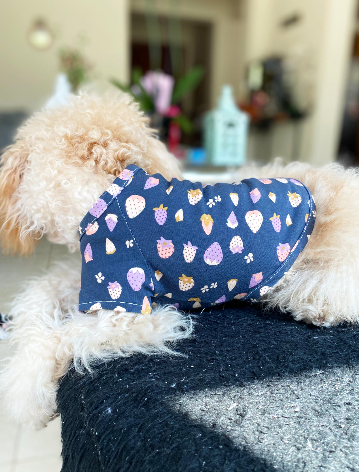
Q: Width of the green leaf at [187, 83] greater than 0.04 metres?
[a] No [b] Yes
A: [b] Yes
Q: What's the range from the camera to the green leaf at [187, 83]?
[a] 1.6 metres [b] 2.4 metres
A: [a] 1.6 metres
